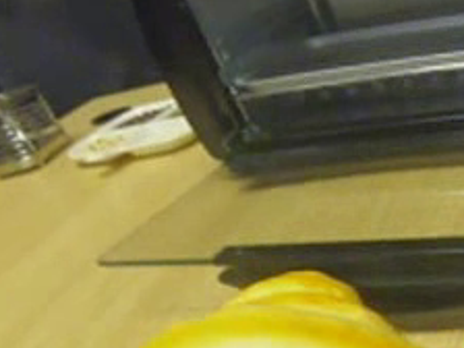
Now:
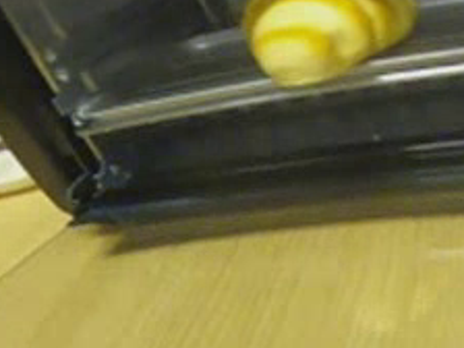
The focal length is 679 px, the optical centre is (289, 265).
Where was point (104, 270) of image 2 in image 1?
[244, 201]
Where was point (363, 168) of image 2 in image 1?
[442, 130]
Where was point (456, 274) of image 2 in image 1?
out of view
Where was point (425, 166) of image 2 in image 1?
out of view
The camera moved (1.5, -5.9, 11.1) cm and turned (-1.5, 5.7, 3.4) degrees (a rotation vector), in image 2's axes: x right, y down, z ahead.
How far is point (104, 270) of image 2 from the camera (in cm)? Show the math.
Same point in image 1: (244, 201)
Lens distortion: too large to triangulate
Depth by eye ≈ 33.1 cm
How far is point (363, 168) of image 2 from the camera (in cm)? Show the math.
Same point in image 1: (442, 130)
Lens distortion: too large to triangulate
Depth by eye ≈ 28.1 cm
